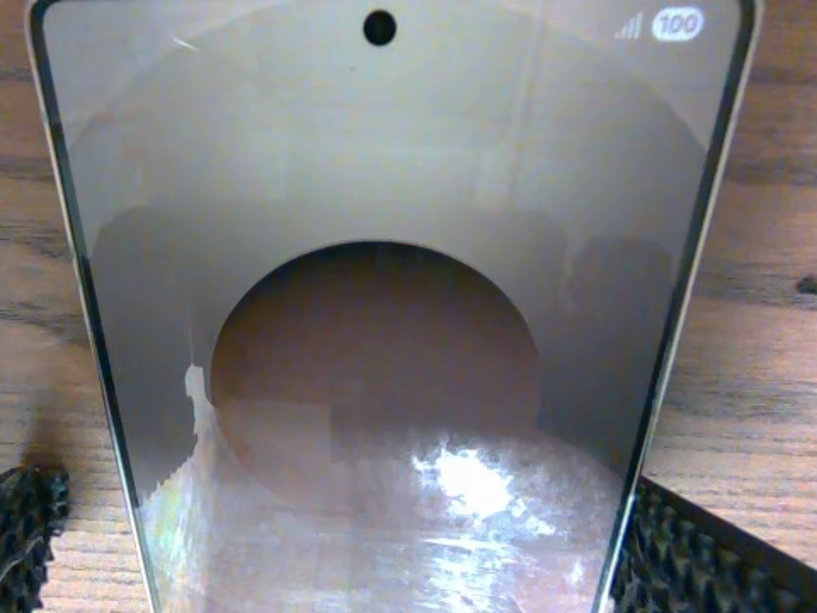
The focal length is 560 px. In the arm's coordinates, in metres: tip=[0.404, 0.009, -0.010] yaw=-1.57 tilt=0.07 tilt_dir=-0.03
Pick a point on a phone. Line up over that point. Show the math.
Phone: at (388, 184)
Going straight down, the gripper lands at: (336, 502)
Gap right in the image ≈ 0.006 m
Gap up in the image ≈ 0.056 m
Image right, in the arm's axes = (cos(yaw), sin(yaw)) = (cos(-1.57), sin(-1.57)) = (0.001, -1.000)
Image up, in the arm's axes = (-sin(yaw), cos(yaw)) = (1.000, 0.001)
Move = gap right × image right + gap up × image up = 0.006 × (0.001, -1.000) + 0.056 × (1.000, 0.001) = (0.056, -0.006) m
Target = tip + move = (0.404, 0.009) + (0.056, -0.006) = (0.460, 0.003) m
Length of the move = √(0.056² + (-0.006)²) = 0.056 m
Lined up to begin with (within 0.02 m)? 0.056 ≥ 0.02, so no
